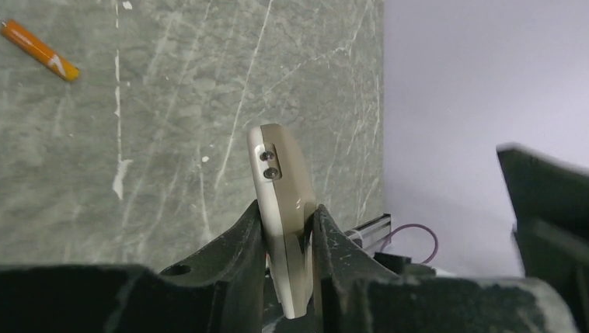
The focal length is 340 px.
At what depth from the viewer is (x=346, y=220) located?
604 millimetres

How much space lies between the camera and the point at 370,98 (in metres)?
0.688

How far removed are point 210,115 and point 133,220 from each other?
0.123 m

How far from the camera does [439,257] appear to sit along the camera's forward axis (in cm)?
72.7

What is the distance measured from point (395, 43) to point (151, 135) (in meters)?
0.652

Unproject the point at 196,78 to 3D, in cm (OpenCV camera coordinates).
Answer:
(-9.3, -8.4, 32.1)

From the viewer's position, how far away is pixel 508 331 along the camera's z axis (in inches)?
1.19

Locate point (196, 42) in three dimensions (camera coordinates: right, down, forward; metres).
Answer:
(-0.092, -0.118, 0.322)

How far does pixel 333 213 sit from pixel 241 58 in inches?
11.81

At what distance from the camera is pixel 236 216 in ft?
1.215

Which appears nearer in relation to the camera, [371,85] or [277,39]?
[277,39]

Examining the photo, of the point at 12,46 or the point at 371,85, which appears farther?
the point at 371,85

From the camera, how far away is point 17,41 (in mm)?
205

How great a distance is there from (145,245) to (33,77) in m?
0.145

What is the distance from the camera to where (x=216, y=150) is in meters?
0.345

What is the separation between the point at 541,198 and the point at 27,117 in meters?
0.353

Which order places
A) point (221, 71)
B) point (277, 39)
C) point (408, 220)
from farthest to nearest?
1. point (408, 220)
2. point (277, 39)
3. point (221, 71)

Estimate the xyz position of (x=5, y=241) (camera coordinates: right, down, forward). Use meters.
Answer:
(-0.174, 0.045, 0.206)

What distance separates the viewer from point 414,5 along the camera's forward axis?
0.742 meters

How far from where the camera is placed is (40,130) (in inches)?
8.66

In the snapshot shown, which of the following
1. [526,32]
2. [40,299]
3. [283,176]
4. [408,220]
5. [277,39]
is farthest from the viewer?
[408,220]

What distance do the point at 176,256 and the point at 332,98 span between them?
35.4 centimetres

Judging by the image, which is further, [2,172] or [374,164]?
[374,164]
